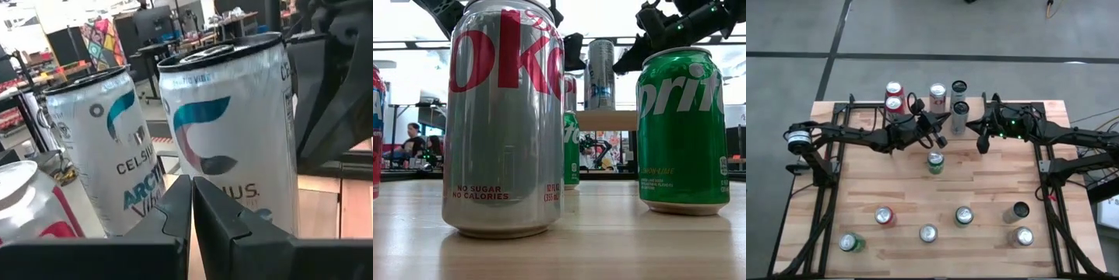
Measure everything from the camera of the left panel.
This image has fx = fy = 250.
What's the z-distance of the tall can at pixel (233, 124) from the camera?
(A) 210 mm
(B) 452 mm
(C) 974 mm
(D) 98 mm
D
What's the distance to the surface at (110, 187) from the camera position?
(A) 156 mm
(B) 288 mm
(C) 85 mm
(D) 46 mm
A
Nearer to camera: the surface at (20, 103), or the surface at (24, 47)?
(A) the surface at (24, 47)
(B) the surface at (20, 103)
B
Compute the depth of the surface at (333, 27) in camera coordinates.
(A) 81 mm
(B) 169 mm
B
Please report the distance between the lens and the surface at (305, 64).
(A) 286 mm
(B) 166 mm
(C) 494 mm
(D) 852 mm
B
